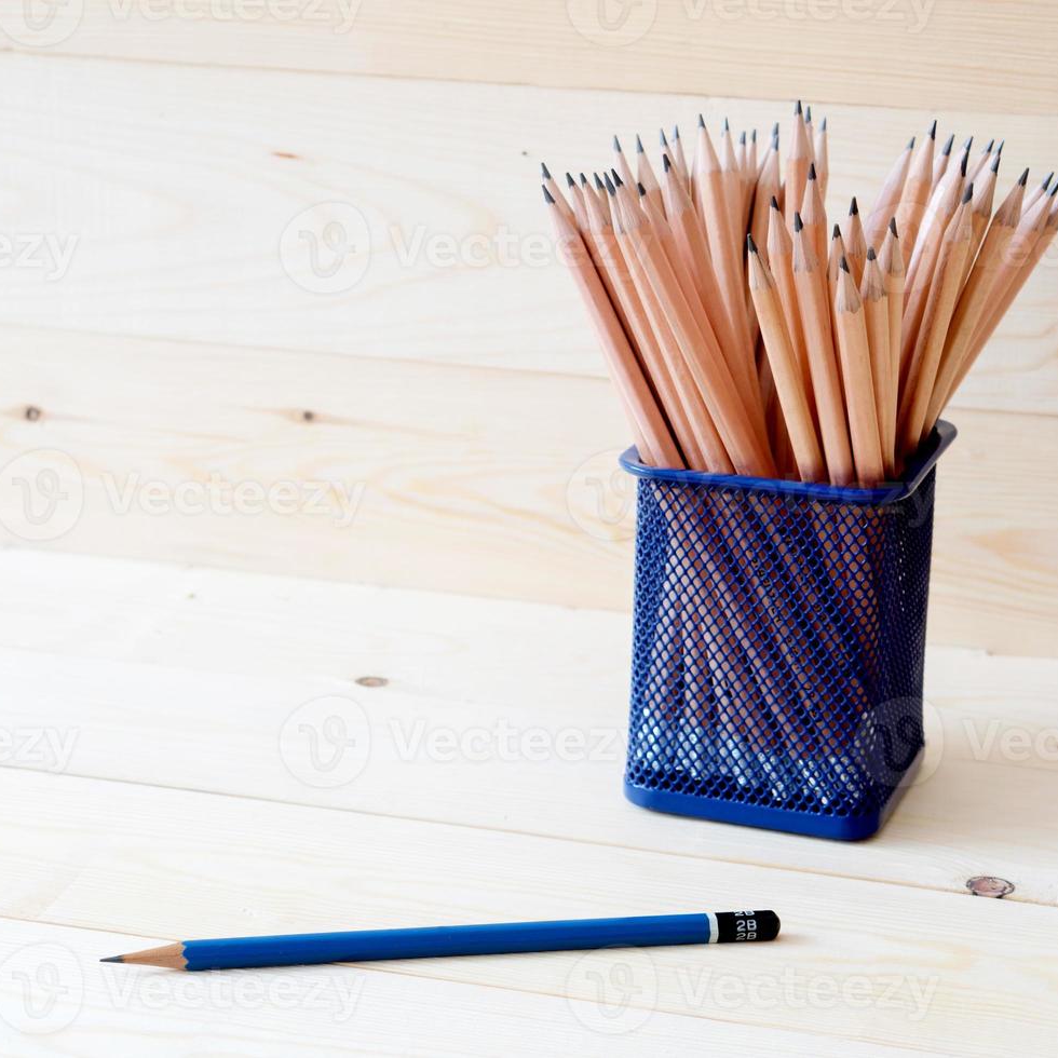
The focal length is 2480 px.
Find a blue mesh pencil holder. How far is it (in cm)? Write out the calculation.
Position in the image: (780, 646)
Edges: (757, 824), (798, 484)
Size in the image = √((798 − 757)² + (824 − 484)²) = 342 px
Physical size ≈ 10.0 cm
Distance from the camera = focal length × physical size ÷ size in the image = 2480 × 10.0 ÷ 342 = 72.5 cm
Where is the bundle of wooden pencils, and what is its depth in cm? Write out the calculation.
Position in the image: (795, 297)
Edges: (591, 307), (1033, 269)
Size in the image = √((1033 − 591)² + (307 − 269)²) = 444 px
Physical size ≈ 12.6 cm
Distance from the camera = focal length × physical size ÷ size in the image = 2480 × 12.6 ÷ 444 = 70.4 cm
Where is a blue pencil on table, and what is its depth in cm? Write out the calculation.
Position in the image: (460, 939)
Edges: (108, 959), (780, 925)
Size in the image = √((780 − 108)² + (959 − 925)²) = 673 px
Physical size ≈ 18.2 cm
Distance from the camera = focal length × physical size ÷ size in the image = 2480 × 18.2 ÷ 673 = 67.1 cm
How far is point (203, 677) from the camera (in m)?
0.85
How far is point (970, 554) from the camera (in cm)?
88.0
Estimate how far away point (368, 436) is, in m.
0.93
